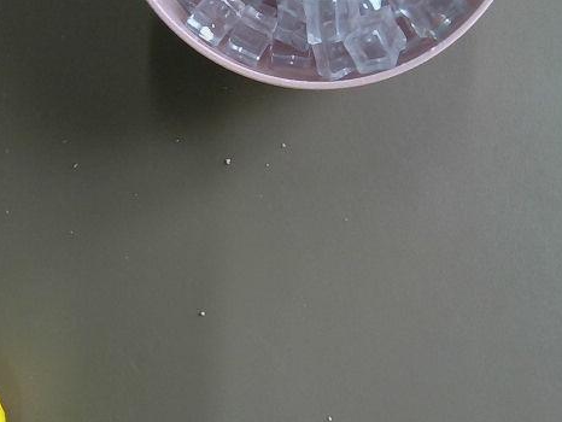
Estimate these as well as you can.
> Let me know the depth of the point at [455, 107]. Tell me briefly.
Depth: 0.350m.
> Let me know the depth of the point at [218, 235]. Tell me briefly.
Depth: 0.359m.
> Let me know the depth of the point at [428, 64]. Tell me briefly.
Depth: 0.349m.
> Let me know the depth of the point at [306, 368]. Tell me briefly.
Depth: 0.362m.
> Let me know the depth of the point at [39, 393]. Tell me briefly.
Depth: 0.368m.
